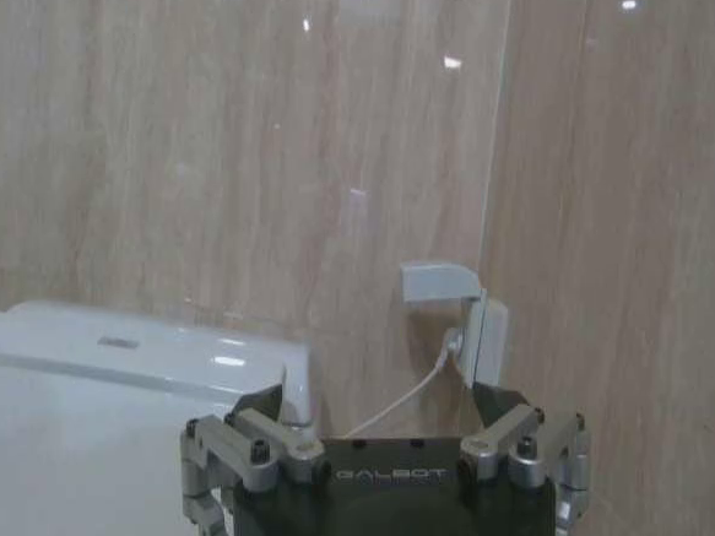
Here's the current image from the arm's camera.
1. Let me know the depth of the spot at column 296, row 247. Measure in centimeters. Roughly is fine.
67
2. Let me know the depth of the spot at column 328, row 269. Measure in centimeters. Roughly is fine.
67
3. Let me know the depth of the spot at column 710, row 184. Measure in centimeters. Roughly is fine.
30
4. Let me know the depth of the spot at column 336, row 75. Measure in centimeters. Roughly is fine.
66
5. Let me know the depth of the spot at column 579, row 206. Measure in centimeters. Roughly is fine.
45
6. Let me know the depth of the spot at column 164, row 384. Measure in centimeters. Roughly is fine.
38
